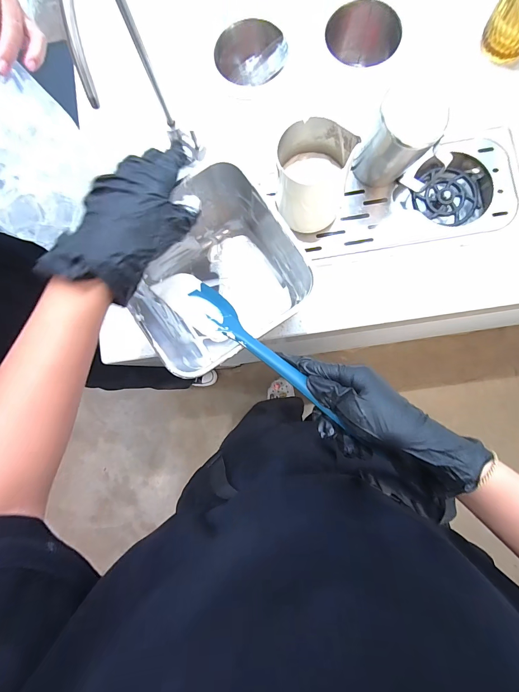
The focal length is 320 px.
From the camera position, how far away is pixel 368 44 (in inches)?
19.38

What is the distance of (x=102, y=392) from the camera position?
3.768 feet

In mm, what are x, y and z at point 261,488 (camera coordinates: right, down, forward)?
(2, 151, 338)

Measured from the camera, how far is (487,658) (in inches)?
7.29

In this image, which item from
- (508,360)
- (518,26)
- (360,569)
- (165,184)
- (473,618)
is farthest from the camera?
(508,360)

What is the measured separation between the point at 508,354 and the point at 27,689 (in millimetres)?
1400

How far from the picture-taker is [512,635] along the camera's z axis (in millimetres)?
188

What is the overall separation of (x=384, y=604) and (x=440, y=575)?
0.143 ft

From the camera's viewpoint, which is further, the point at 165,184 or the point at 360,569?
the point at 165,184

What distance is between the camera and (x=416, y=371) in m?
1.18

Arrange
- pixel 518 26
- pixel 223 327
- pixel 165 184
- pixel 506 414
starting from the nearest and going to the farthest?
pixel 165 184, pixel 223 327, pixel 518 26, pixel 506 414

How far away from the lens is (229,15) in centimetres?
49.7

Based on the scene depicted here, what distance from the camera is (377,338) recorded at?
3.829 ft

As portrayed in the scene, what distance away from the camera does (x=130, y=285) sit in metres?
0.24

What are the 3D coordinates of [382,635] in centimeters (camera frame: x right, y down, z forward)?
(7.9, 18.6, 20.6)

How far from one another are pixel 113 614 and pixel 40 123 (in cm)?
42.0

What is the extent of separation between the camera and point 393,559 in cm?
23.3

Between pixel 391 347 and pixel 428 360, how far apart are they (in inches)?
5.70

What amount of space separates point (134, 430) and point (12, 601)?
107.3cm

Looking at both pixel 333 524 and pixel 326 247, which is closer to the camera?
pixel 333 524

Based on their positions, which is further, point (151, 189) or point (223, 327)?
point (223, 327)

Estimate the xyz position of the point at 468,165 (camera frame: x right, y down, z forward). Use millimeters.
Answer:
(310, -267, 474)

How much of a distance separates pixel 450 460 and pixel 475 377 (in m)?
1.11
